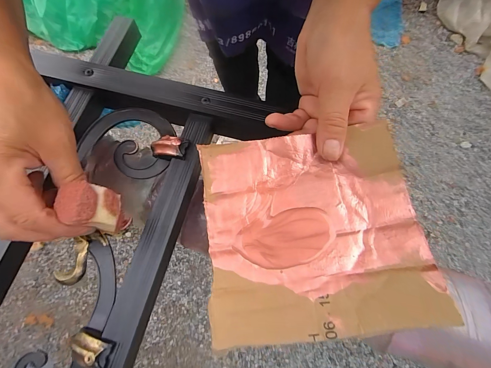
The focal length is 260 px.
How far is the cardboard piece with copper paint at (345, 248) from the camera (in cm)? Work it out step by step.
Edges: (211, 345), (461, 316)
Actual span ≈ 18.9 cm
Span in pixels = √((461 - 211)² + (345 - 316)²) = 252 px
Depth = focal length · actual span / span in pixels = 260 · 18.9 / 252 = 19.5 cm
